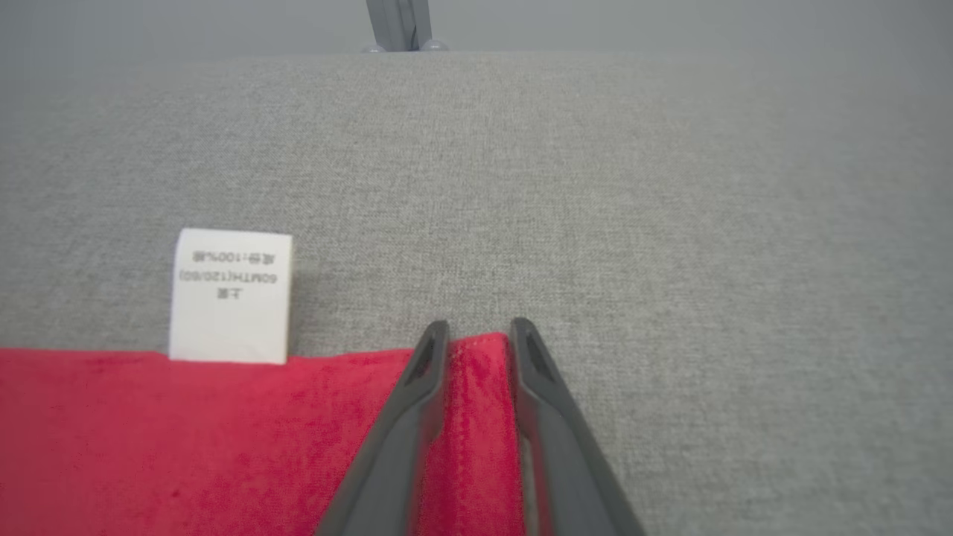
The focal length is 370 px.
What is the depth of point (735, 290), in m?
0.107
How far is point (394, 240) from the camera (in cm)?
11.6
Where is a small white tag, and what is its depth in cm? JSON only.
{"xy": [233, 263], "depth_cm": 8.5}
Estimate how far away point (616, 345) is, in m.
0.097
